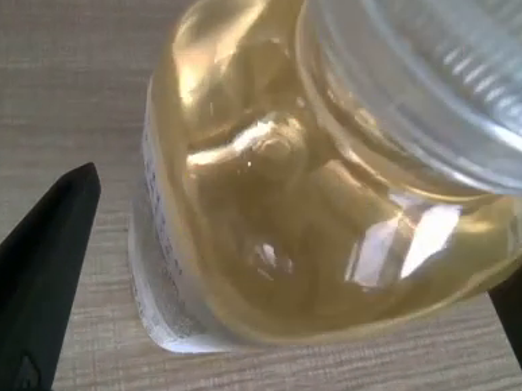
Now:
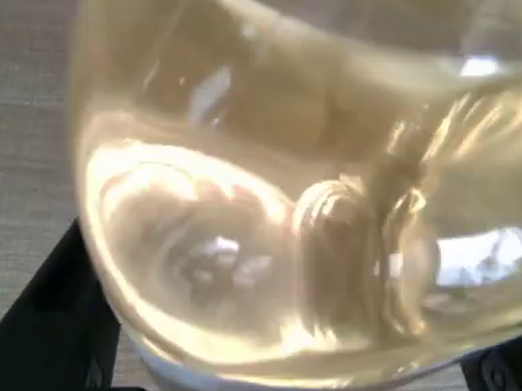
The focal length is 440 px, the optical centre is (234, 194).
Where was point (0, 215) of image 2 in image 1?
out of view
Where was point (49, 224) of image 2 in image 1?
[37, 172]
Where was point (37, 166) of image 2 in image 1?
[19, 122]
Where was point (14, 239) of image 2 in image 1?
[6, 187]
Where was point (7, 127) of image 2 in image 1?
out of view
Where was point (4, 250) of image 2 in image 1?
out of view
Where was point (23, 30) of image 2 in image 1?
out of view
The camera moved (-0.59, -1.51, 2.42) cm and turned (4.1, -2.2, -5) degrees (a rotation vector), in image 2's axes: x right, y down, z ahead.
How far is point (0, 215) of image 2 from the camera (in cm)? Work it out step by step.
In image 1: out of view, so can't triangulate
Estimated depth ≈ 17.2 cm
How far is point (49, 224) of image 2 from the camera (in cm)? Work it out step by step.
In image 1: (37, 172)
Lens distortion: small
Without the rotation = (37, 172) rotated by (-4.1, 2.2, 5) degrees = (59, 188)
Shift in y = 188 − 224 = -36 px
Pixels from centre = 188 − 194 = -6 px
Depth = (focal length × move down − pixels from centre × move ahead) ÷ shift = (440 × (-1.51) − (-6) × 2.42) ÷ (-36) = (-664.4 − (-14.52)) ÷ (-36) = -649.88 ÷ (-36) = 18.1 cm
